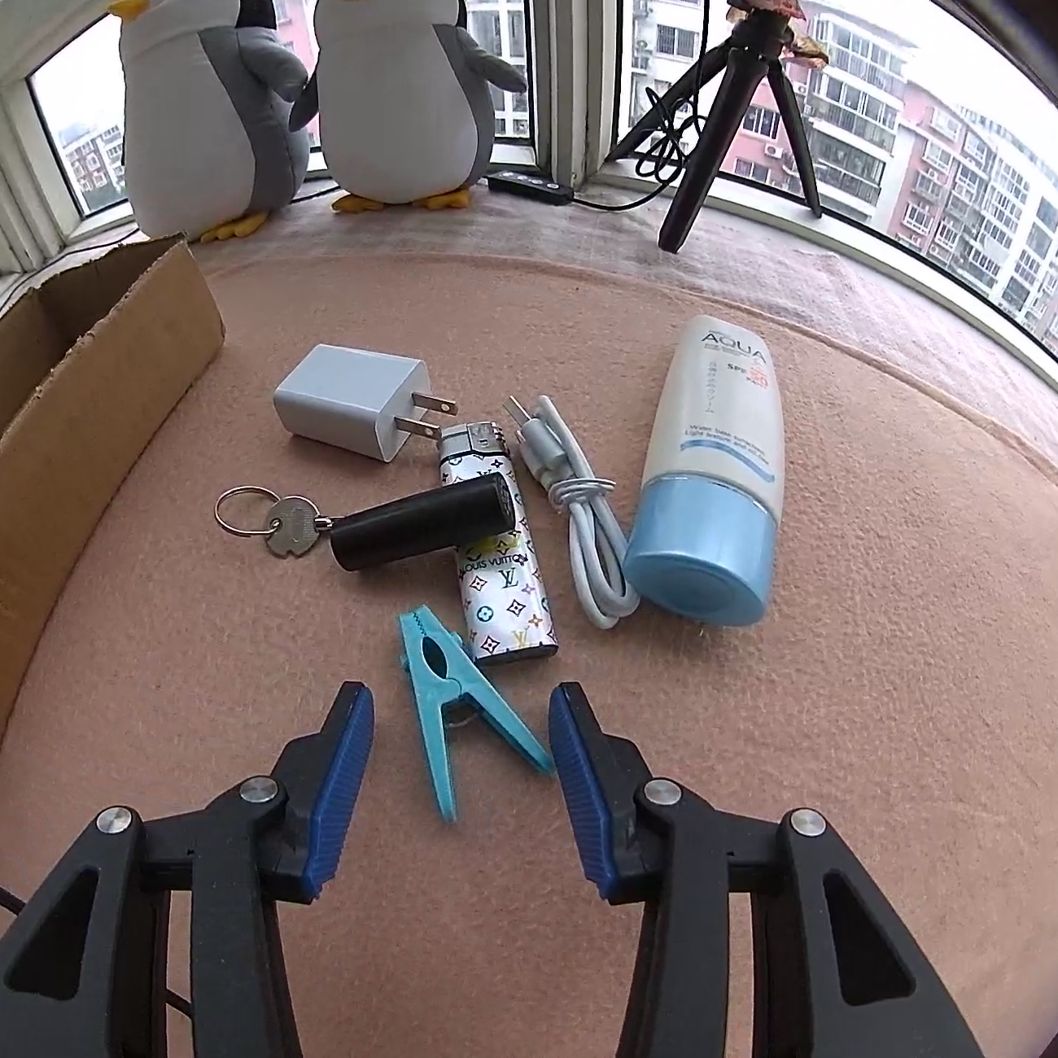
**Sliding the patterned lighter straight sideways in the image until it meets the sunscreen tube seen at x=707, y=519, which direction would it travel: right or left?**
Right.

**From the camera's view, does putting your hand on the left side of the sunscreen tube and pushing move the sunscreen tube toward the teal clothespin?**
No.

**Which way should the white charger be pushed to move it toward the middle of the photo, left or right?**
Right.

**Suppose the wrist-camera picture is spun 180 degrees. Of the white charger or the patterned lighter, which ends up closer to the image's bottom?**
The white charger.

